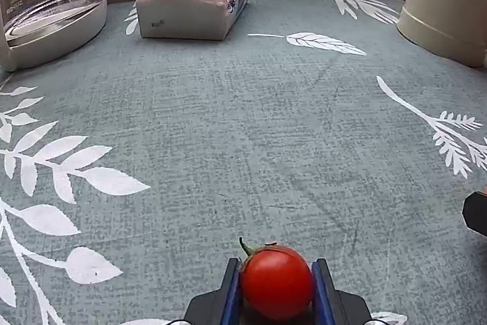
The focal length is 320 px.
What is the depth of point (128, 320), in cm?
11.3
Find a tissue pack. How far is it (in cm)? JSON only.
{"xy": [195, 1], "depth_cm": 25.1}
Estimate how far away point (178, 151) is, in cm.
17.5
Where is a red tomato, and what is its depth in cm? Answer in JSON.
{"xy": [276, 279], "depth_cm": 10.5}
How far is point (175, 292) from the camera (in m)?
0.12
